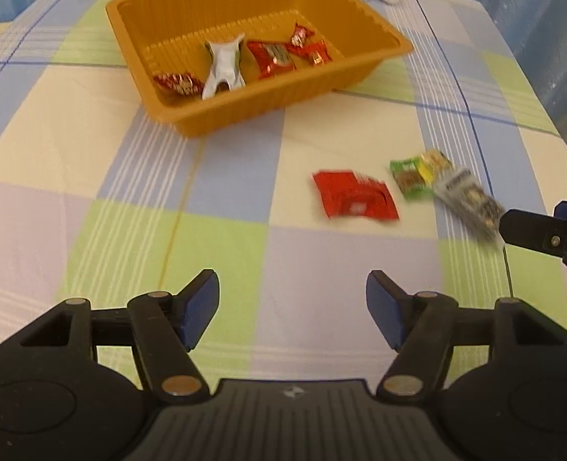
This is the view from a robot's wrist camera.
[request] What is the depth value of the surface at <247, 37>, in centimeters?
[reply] 41.2 centimeters from the camera.
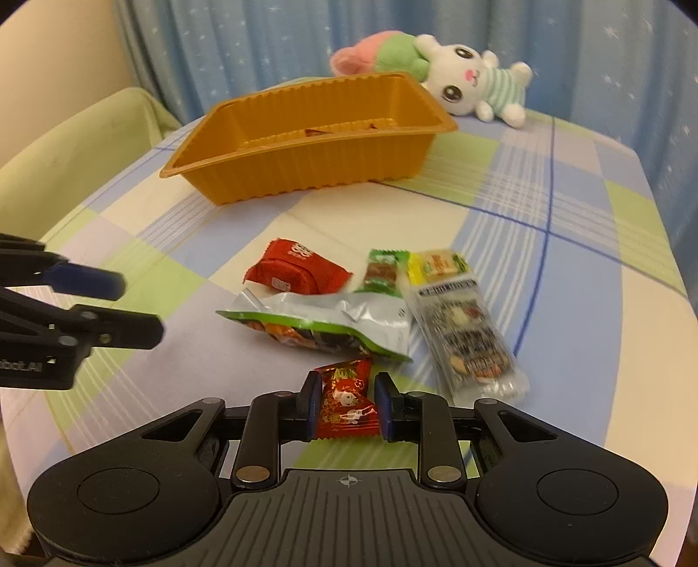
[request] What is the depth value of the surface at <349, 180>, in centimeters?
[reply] 30.0 centimeters from the camera.
